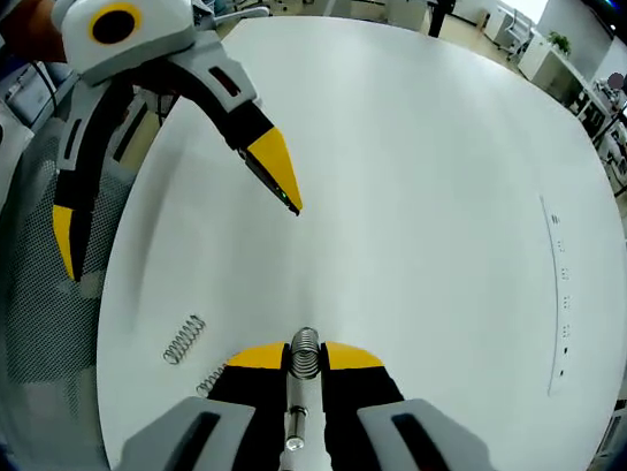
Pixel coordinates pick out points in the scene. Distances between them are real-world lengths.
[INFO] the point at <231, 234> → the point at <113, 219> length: 17cm.
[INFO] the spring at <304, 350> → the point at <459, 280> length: 18cm.
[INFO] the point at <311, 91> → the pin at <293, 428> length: 37cm.
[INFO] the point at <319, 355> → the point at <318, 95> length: 30cm.
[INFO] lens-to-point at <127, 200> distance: 24cm.
